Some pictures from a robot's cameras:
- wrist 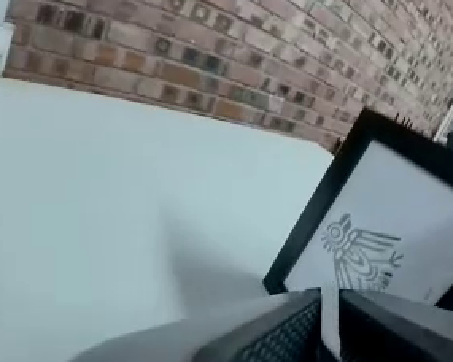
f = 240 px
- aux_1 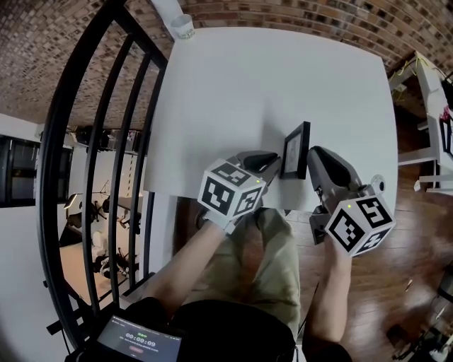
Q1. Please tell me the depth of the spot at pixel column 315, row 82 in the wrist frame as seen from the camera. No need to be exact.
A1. Around 0.83 metres

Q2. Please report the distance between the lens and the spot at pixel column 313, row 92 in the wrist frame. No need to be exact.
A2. Around 0.86 metres

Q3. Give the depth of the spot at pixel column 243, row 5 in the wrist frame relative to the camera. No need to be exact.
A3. Around 0.63 metres

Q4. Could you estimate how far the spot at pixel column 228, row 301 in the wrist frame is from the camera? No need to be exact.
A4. Around 0.18 metres

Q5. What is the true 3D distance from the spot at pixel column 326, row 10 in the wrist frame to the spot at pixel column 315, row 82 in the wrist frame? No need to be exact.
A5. Around 0.27 metres

